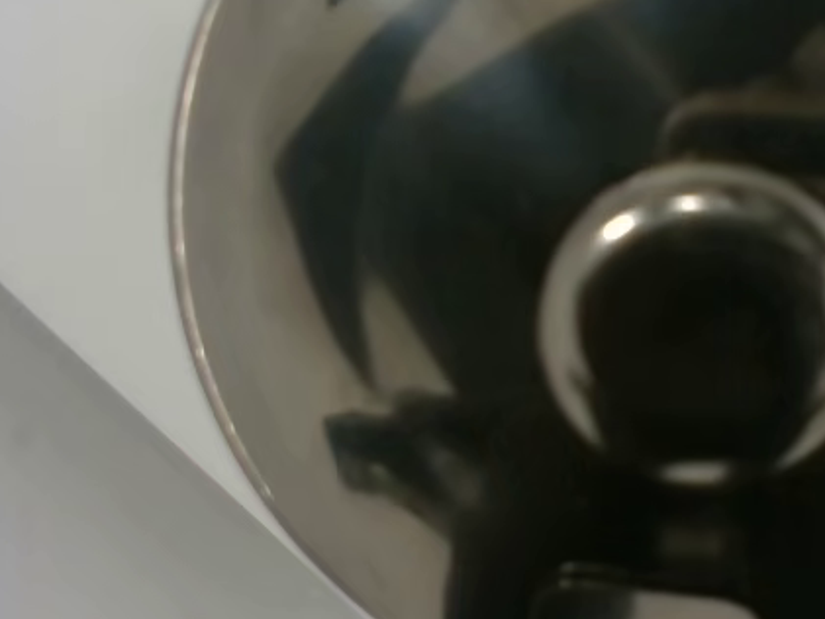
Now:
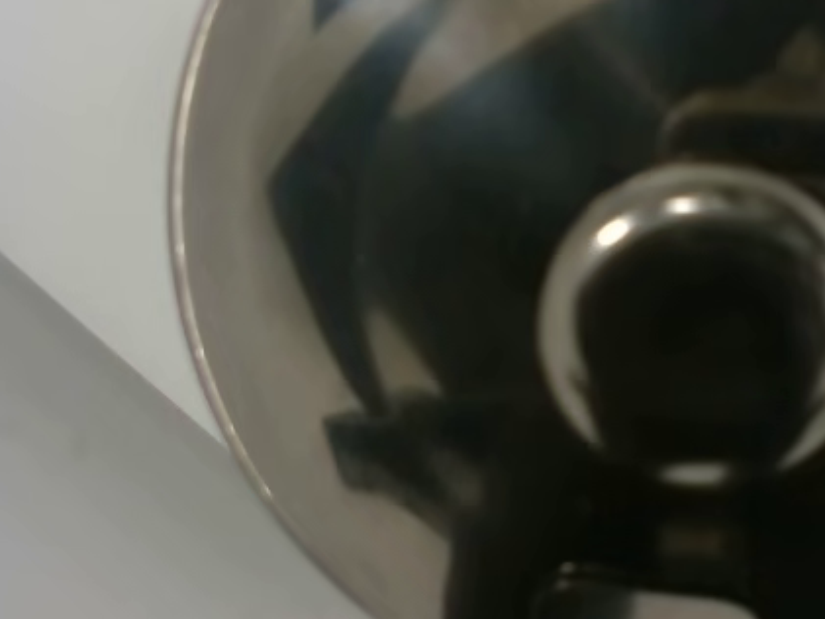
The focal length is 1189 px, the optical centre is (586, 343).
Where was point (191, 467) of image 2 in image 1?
[142, 466]
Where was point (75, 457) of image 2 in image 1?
[23, 453]
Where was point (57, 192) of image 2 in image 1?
[17, 182]
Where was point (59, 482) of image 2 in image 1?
[6, 478]
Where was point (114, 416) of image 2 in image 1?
[65, 412]
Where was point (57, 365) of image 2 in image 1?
[9, 358]
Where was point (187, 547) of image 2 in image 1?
[135, 548]
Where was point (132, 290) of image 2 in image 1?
[90, 285]
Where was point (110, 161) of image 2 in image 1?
[74, 152]
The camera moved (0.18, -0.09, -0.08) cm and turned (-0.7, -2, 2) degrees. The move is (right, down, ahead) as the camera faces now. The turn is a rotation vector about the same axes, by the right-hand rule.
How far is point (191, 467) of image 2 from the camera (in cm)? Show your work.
In image 1: (142, 466)
Lens distortion: small
Without the rotation = (142, 466) rotated by (0.7, 2, -2) degrees = (193, 464)
Disparity in y = 464 - 467 = -3 px, too small to triangulate
Depth ≈ 42.9 cm
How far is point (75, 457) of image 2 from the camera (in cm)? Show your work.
In image 1: (23, 453)
Lens distortion: small
Without the rotation = (23, 453) rotated by (0.7, 2, -2) degrees = (77, 455)
Disparity in x = 77 - 75 = 2 px, too small to triangulate
Depth ≈ 41.0 cm
